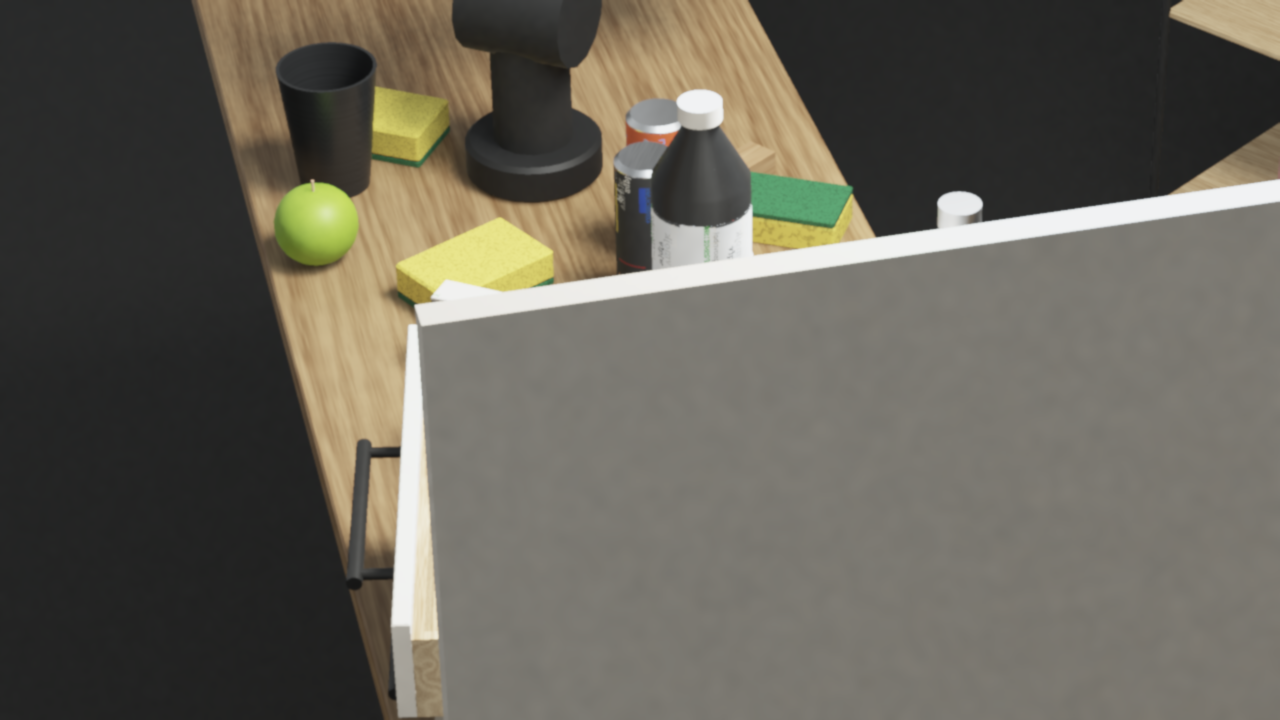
Operator: Distance between the sponge at [798, 211] and the cup at [330, 113] please
Report lengths in metres. No need to be exact.
Robot: 0.4 meters
Operator: Determine whether the cup at [330, 113] is narrower than 0.05 meters. Write 1 for yes and 0 for no.
Robot: 0
